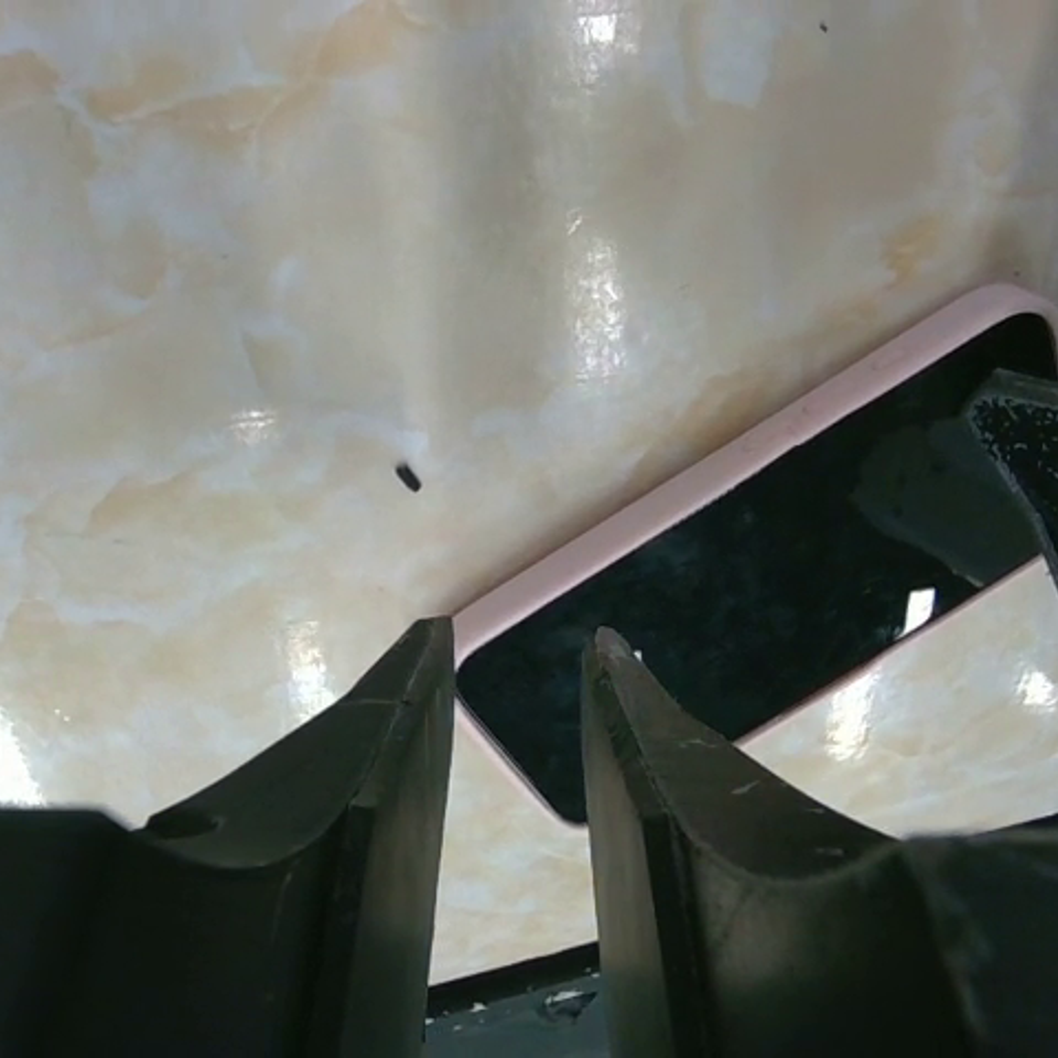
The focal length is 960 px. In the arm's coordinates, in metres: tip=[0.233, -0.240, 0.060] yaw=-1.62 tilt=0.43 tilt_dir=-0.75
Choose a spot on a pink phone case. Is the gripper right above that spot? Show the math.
Pink phone case: pixel (997, 303)
Going straight down, the gripper lands at: (439, 500)
Offset right in the picture: about 0.114 m
Offset up in the picture: about 0.034 m
Picture right, in the arm's axes = (cos(yaw), sin(yaw)) = (cos(-1.62), sin(-1.62)) = (-0.049, -0.999)
Picture up, in the arm's axes = (-sin(yaw), cos(yaw)) = (0.999, -0.049)
Move = offset right * picture right + offset up * picture up = 0.114 * (-0.049, -0.999) + 0.034 * (0.999, -0.049) = (0.028, -0.116) m
Target = tip + move = (0.233, -0.240) + (0.028, -0.116) = (0.261, -0.356) m
Distance to move = sqrt(0.028^2 + (-0.116)^2) = 0.119 m
Lined up (within 0.02 m)? 0.119 >= 0.02, so no
